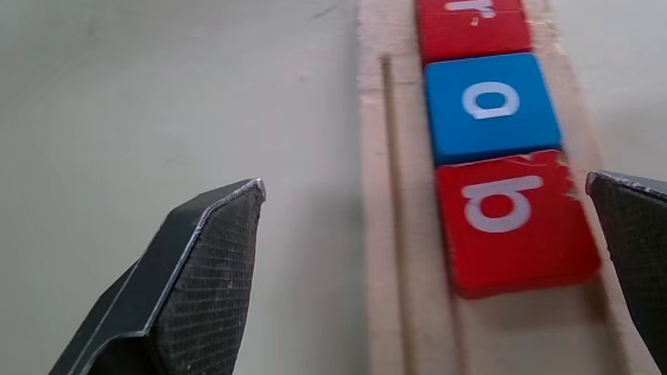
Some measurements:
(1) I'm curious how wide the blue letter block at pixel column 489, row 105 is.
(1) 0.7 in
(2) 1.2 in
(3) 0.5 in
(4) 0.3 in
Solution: (2) 1.2 in
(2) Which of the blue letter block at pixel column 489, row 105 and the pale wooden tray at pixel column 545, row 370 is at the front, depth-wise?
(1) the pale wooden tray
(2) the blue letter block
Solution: (1) the pale wooden tray
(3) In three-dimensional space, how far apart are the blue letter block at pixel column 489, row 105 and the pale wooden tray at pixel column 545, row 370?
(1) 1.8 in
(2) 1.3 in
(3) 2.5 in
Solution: (3) 2.5 in
